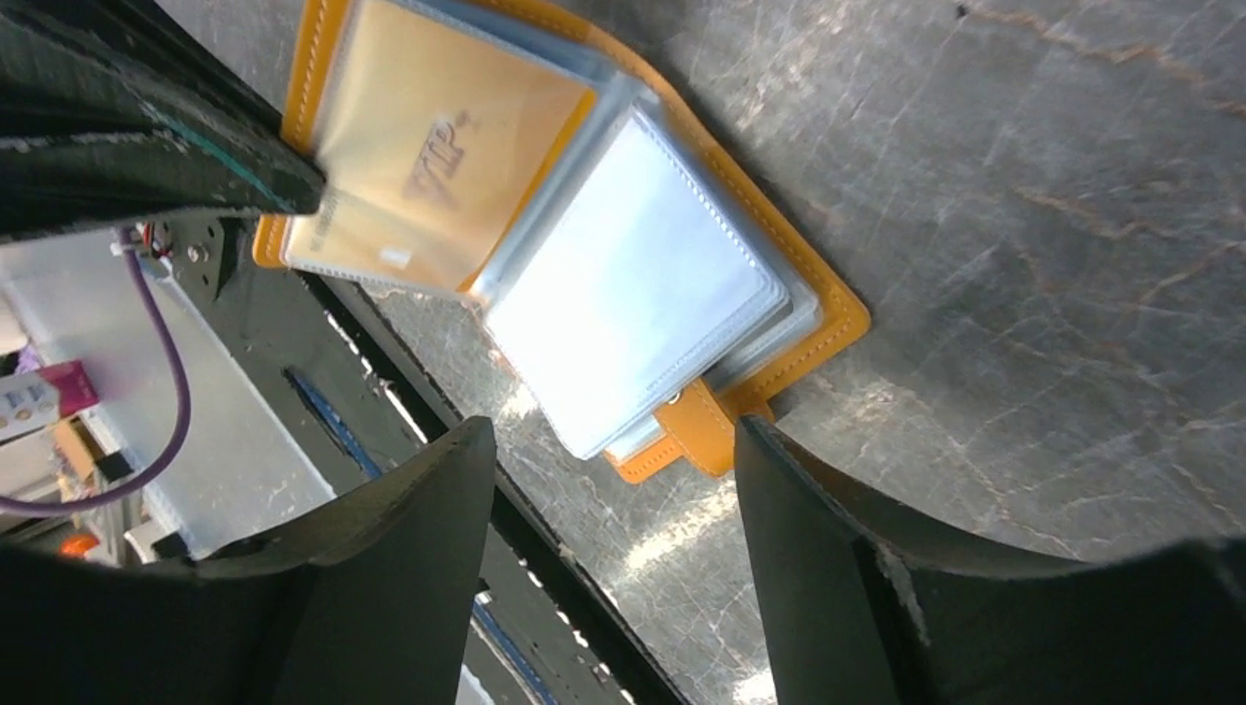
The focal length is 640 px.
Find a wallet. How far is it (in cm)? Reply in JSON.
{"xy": [538, 194], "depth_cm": 17.6}
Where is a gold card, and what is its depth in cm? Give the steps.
Position in the image: (447, 121)
Edges: (316, 125), (522, 203)
Apparent span = √((522 − 316)² + (203 − 125)²) = 220 px
Physical span ≈ 5.4 cm
Depth = focal length × physical span ÷ apparent span = 640 × 5.4 ÷ 220 = 15.7 cm
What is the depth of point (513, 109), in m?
0.152
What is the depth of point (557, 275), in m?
0.182
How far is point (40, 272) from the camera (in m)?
0.577
